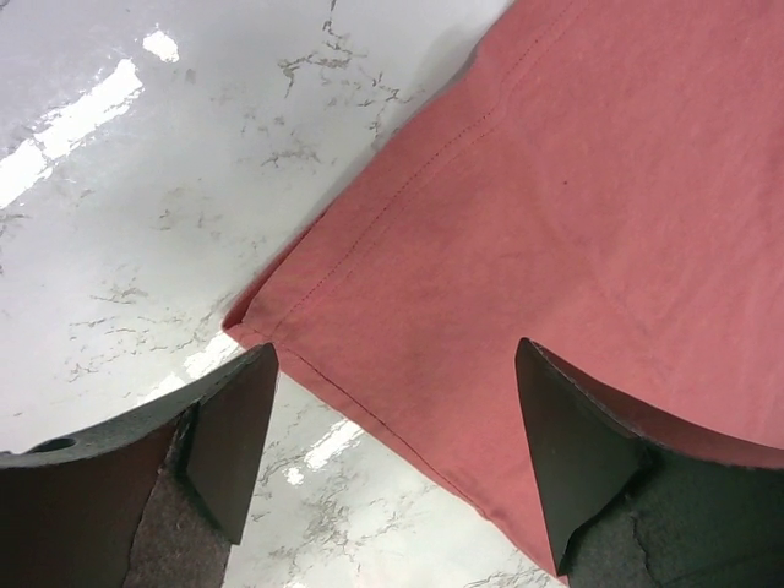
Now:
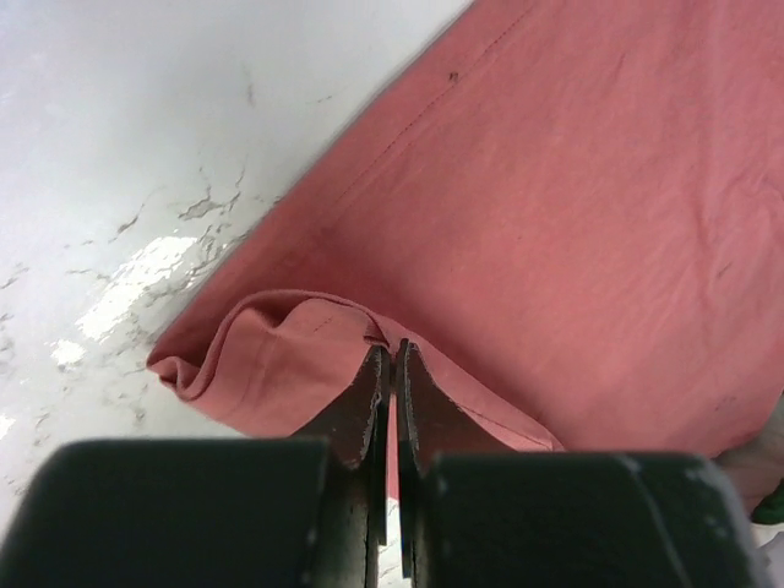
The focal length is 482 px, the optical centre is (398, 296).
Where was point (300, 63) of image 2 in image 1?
out of view
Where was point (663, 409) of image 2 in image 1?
out of view
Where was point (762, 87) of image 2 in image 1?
out of view
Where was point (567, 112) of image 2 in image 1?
out of view
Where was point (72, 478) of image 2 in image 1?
on the gripper
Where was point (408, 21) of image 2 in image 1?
out of view
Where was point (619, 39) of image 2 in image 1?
out of view
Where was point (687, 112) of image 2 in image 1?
out of view
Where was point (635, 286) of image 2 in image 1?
out of view
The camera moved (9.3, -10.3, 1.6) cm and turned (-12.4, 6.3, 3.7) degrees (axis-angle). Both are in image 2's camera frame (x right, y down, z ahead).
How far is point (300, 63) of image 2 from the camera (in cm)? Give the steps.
Same point in image 1: out of view, so can't triangulate
Depth by eye ≈ 14.4 cm
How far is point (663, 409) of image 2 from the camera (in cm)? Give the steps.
Same point in image 1: out of view, so can't triangulate
Depth by eye ≈ 45.2 cm
